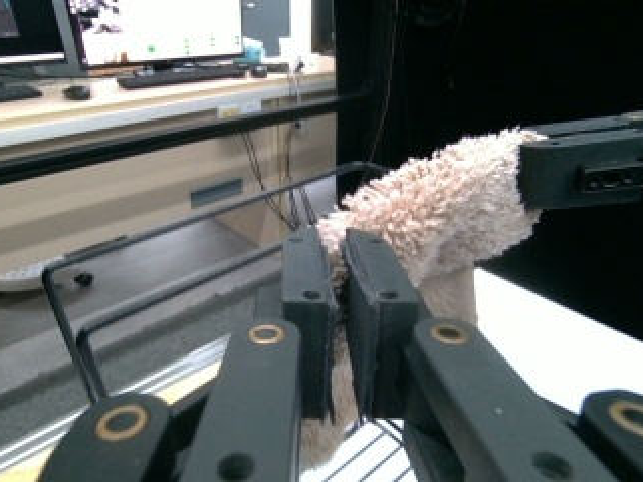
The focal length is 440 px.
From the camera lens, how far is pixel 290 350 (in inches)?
2.64

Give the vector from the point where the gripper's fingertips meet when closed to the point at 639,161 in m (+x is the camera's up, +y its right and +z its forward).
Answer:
(0.033, 0.103, 0.036)

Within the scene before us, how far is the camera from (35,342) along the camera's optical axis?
1.365m

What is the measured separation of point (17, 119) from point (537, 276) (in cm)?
149.8

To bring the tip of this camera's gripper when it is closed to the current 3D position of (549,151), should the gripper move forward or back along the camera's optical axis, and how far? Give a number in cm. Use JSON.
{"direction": "forward", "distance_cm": 3.6}

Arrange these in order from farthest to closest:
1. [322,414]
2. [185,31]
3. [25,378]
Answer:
1. [185,31]
2. [25,378]
3. [322,414]

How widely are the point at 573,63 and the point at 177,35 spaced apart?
124.4 cm

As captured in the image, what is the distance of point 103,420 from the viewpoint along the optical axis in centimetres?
5.5

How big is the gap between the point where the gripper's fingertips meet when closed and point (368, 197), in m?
0.043

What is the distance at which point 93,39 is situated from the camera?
1.363 m

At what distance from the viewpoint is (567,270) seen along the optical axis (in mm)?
1270

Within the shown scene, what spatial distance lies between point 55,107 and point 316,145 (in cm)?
91.9

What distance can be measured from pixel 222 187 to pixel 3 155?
67.8 cm

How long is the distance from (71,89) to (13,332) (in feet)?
2.773

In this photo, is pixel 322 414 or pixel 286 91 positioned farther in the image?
pixel 286 91

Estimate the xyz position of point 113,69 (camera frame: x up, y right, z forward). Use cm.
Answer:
(59.5, -72.1, 145.2)

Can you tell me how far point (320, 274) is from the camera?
8.9 cm

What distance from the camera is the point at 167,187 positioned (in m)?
1.400

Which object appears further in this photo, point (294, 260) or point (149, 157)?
point (149, 157)

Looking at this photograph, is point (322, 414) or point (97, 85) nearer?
point (322, 414)

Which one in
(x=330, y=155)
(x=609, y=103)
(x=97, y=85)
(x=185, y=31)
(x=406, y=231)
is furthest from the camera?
(x=330, y=155)

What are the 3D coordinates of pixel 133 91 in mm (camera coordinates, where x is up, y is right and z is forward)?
(469, -589, 1320)

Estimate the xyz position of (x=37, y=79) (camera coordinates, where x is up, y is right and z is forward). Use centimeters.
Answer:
(54.4, -95.5, 138.6)

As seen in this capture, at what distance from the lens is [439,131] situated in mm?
1518

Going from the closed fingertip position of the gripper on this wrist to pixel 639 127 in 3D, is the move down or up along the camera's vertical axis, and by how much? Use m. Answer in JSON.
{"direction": "up", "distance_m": 0.048}

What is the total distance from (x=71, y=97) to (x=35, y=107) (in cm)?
11.1

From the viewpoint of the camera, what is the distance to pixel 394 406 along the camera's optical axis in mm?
85
